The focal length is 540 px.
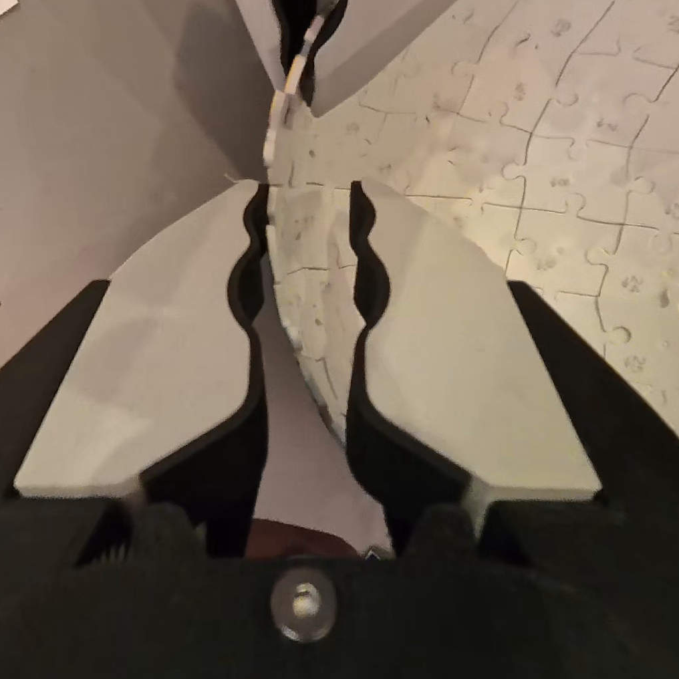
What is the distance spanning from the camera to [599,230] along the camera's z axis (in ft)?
0.51

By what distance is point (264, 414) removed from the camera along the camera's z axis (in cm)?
7.9

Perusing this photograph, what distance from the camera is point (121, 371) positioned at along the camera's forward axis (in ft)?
0.25

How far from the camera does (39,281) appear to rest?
0.15 meters

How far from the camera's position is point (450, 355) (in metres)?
0.08

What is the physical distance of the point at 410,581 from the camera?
57 millimetres

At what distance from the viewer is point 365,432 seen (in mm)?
75

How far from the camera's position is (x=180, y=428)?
0.07 meters

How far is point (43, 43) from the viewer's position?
0.389 feet
